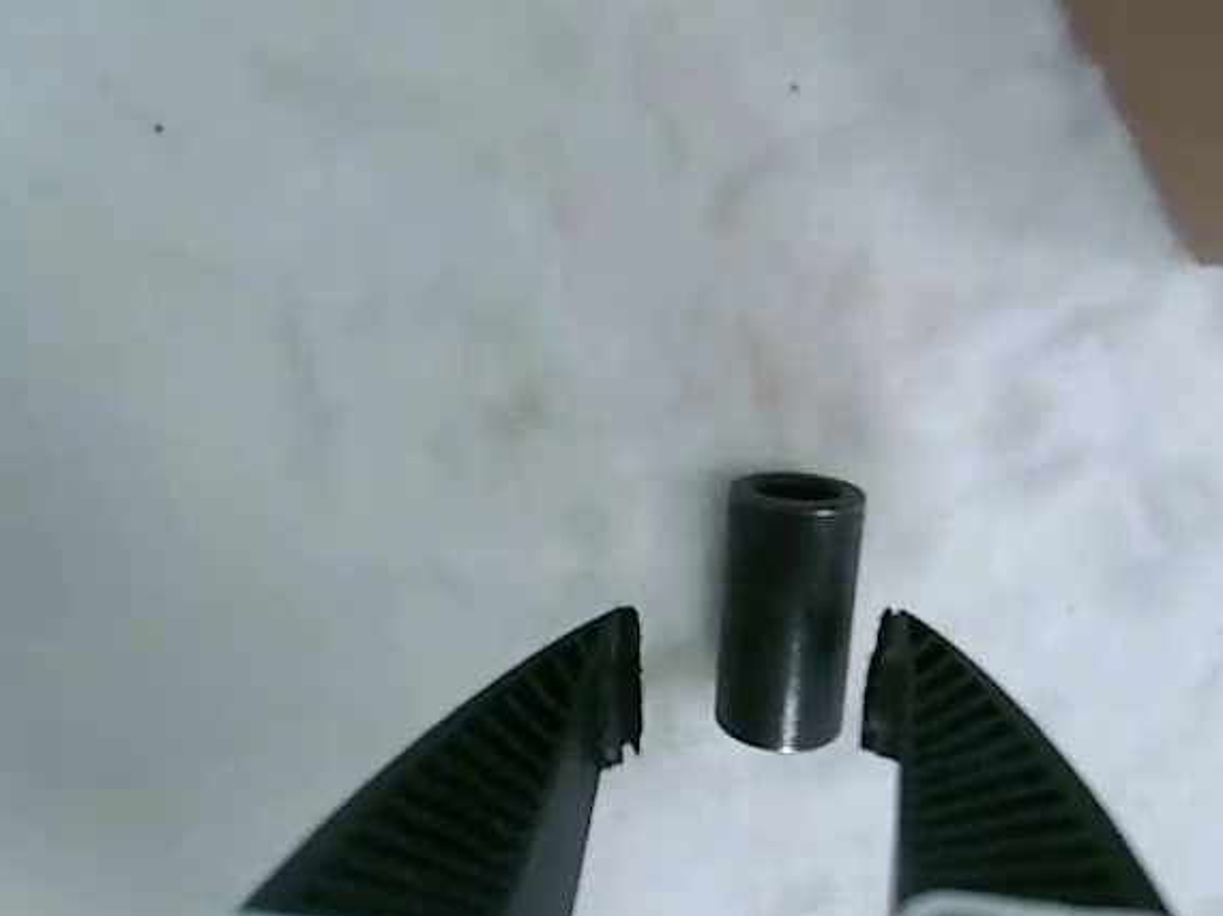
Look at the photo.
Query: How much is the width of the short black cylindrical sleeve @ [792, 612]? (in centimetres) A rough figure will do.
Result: Around 2 centimetres across.
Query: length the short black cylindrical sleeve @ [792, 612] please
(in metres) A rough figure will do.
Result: I'd guess 0.04 metres.
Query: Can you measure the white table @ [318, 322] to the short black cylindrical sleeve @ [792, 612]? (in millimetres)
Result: Roughly 72 millimetres in a straight line.
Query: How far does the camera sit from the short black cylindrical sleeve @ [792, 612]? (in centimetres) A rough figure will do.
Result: I'd estimate 12 centimetres.
